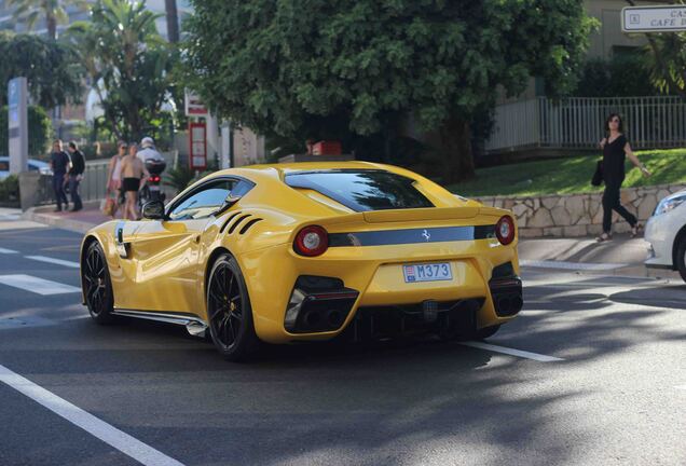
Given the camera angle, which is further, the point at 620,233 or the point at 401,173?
the point at 620,233

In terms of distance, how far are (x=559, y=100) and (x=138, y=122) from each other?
3537cm

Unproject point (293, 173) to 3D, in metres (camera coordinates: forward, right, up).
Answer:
(8.34, -0.34, 0.42)

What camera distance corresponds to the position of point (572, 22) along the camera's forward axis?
2252cm

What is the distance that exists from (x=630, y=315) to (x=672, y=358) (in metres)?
2.20

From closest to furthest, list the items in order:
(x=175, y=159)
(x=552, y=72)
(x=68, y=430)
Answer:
(x=68, y=430)
(x=552, y=72)
(x=175, y=159)

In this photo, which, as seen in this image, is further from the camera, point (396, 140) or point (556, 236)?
point (396, 140)

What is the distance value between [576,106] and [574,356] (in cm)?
1964

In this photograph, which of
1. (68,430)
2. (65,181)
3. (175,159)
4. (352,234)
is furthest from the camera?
(175,159)

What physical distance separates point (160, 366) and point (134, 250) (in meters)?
1.68

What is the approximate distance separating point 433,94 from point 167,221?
42.6 feet

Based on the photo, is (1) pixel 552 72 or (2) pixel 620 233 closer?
(2) pixel 620 233

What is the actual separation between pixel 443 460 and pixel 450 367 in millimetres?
2333

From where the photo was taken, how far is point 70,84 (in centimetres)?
6900

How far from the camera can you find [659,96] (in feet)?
87.1

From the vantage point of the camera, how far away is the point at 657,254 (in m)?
12.5

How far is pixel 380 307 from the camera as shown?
24.3 feet

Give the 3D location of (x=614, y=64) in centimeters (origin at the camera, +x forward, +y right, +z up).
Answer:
(2839, 642, 399)

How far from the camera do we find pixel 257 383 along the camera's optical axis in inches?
284

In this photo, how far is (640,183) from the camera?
1952 centimetres

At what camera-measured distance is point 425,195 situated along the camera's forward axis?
321 inches

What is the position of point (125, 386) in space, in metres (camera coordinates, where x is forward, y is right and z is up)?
(7.23, -1.31, -0.93)

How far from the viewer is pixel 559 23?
2209 cm
